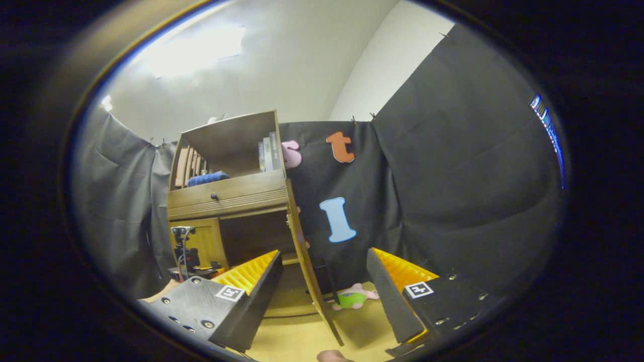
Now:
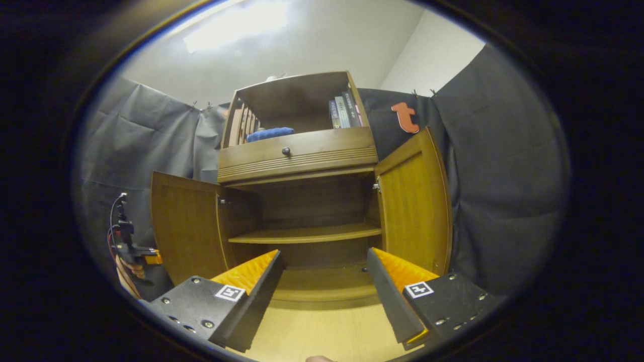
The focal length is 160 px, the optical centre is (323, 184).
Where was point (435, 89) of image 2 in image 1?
[374, 112]
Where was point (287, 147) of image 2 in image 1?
[215, 192]
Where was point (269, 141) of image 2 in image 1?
[203, 186]
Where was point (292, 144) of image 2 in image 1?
[221, 188]
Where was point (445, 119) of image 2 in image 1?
[383, 143]
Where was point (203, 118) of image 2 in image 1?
[158, 155]
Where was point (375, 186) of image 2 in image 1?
[287, 222]
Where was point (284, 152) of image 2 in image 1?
[212, 197]
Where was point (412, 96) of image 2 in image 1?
[350, 123]
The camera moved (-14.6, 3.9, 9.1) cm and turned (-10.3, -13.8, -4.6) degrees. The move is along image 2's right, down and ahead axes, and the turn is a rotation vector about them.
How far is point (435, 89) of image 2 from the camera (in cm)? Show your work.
In image 1: (374, 112)
Lens distortion: too large to triangulate
Depth by eye ≈ 89.3 cm
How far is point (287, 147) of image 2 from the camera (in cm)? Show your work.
In image 1: (215, 192)
Lens distortion: too large to triangulate
Depth by eye ≈ 45.9 cm
